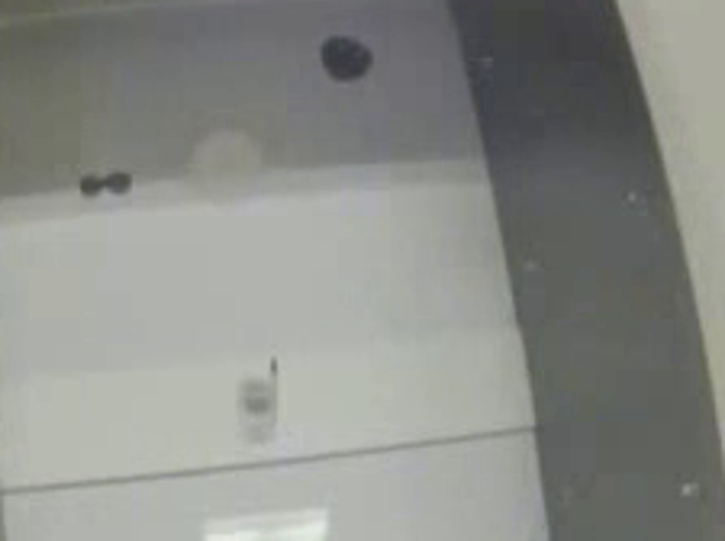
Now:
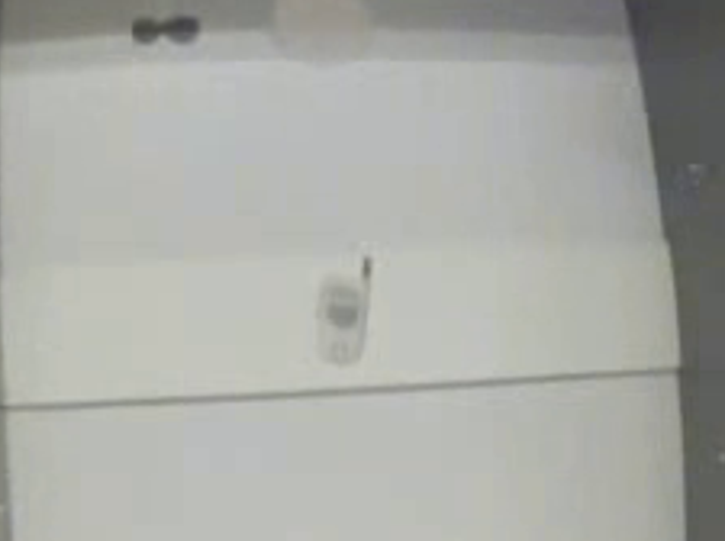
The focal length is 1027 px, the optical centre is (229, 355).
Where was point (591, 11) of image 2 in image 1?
[450, 138]
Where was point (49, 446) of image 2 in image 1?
[36, 519]
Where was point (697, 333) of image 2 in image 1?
[543, 398]
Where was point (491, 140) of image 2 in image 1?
[369, 254]
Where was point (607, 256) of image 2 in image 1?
[469, 340]
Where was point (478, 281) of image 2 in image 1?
[364, 369]
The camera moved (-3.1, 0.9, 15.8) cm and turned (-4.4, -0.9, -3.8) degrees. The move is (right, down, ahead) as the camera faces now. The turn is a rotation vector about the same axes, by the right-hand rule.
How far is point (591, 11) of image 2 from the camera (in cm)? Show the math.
In image 1: (450, 138)
Lens distortion: too large to triangulate
Depth by eye ≈ 58.1 cm
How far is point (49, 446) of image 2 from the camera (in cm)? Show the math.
In image 1: (36, 519)
Lens distortion: too large to triangulate
Depth by eye ≈ 53.3 cm
